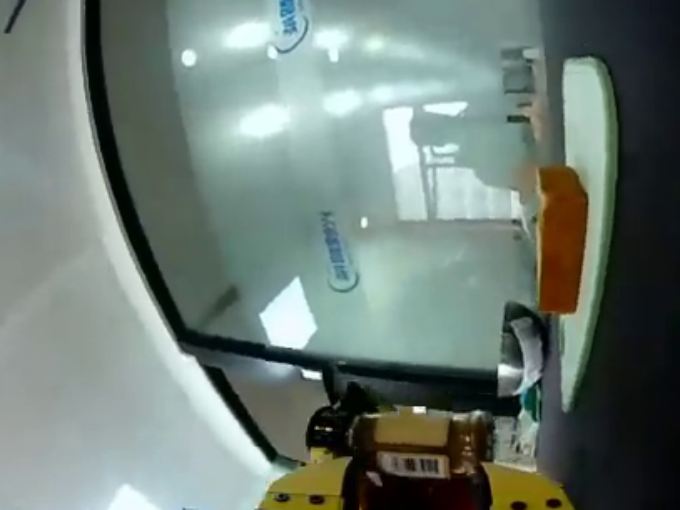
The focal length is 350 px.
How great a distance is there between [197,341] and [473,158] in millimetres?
1388

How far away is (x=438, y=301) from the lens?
89.3 cm

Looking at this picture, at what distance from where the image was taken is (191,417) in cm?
179.6

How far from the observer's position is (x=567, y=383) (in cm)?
24.8

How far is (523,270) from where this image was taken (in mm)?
743

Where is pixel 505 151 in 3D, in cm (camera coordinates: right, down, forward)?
(32.7, -22.3, 64.7)

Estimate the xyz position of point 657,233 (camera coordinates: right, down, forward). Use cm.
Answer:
(10.9, -1.2, 8.6)

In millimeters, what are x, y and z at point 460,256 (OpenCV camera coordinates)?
(284, 2, 804)

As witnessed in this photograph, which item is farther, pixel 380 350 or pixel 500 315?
pixel 380 350

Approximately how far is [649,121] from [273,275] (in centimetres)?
108.5

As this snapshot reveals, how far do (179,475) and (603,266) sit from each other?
2.27m

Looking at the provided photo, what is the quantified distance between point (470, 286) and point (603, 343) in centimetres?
69.4

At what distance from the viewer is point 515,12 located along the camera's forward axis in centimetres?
50.5

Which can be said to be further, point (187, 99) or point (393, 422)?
point (187, 99)

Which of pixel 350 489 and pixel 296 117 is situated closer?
pixel 350 489

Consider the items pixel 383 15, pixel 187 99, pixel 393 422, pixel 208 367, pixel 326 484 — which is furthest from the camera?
pixel 208 367

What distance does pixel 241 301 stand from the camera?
1.26m

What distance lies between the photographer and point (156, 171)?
1161mm

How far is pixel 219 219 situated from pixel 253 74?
18.88 inches

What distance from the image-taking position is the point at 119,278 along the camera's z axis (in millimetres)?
1470

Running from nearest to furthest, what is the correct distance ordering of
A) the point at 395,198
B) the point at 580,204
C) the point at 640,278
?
1. the point at 640,278
2. the point at 580,204
3. the point at 395,198

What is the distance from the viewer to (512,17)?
0.51m

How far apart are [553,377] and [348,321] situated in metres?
0.71
